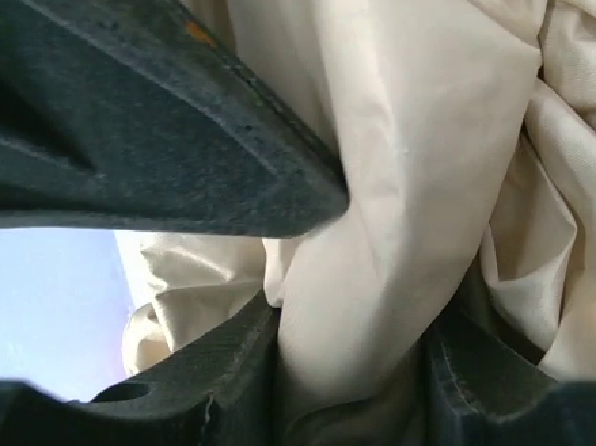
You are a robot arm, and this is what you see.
What's the distance from my viewpoint to point (413,63)? Give it in millimetres. Answer in JSON. -> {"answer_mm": 74}
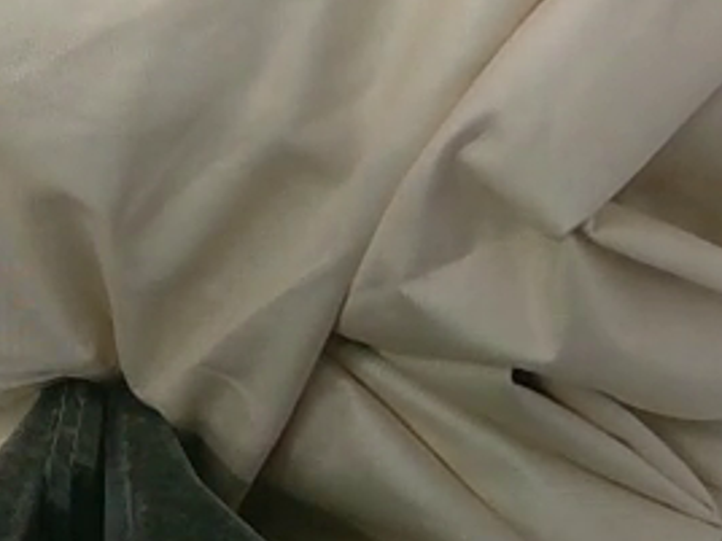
What's the distance from my viewpoint to point (561,267)? Give it in millimetres. Answer in JSON. -> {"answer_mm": 95}
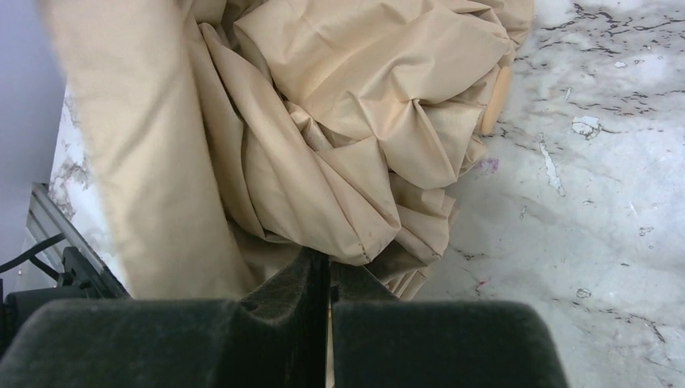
What's the distance from my viewpoint to point (184,27)? Give it in millimetres. Answer in JSON. -> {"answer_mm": 101}
